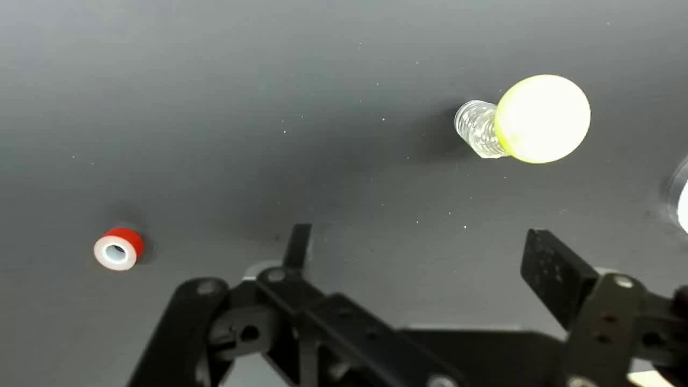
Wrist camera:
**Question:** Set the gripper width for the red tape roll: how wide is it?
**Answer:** 2.3 inches.

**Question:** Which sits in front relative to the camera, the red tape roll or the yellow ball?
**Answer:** The yellow ball.

